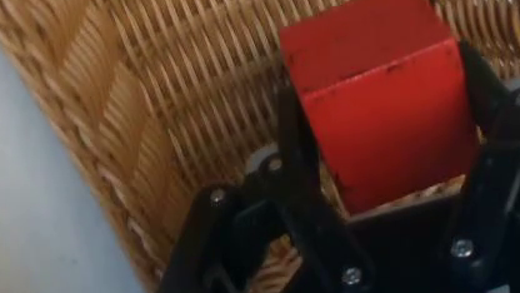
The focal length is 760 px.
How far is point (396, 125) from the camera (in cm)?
20.6
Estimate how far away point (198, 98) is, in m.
0.320
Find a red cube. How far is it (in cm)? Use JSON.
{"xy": [391, 118], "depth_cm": 20.5}
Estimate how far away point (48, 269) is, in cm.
34.9
